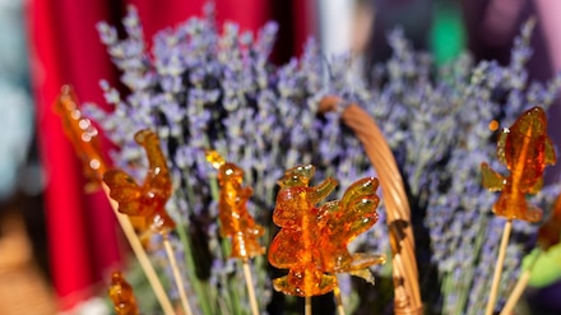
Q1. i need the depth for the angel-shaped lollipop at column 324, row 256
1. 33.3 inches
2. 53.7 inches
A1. 1. 33.3 inches

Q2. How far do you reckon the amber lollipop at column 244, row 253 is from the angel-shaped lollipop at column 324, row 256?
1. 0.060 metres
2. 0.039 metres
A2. 1. 0.060 metres

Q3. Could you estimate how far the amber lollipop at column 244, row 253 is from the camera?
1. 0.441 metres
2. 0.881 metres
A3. 2. 0.881 metres

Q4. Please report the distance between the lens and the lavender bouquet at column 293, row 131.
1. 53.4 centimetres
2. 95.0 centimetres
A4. 2. 95.0 centimetres

